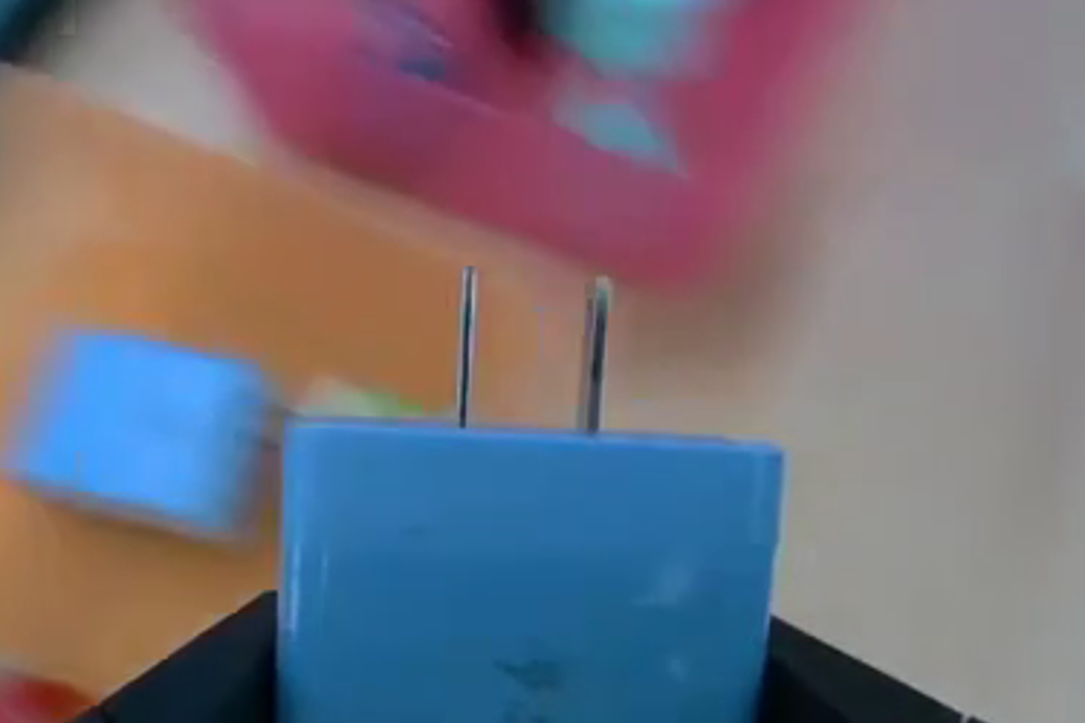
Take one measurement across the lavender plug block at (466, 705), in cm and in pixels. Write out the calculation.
Physical span: about 4.2 cm
Edge pixels: (282, 700), (753, 715)
Span in the image = sqrt((753 - 282)^2 + (715 - 700)^2) = 471 px
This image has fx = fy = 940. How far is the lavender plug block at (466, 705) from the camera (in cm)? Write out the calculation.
Distance = focal length * physical span / span in the image = 940 * 4.2 / 471 = 8.4 cm
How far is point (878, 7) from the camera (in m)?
0.323
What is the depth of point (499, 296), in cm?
30.0
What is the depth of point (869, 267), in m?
0.290
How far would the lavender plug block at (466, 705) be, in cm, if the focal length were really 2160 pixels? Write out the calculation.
Distance = focal length * physical span / span in the image = 2160 * 4.2 / 471 = 19.3 cm
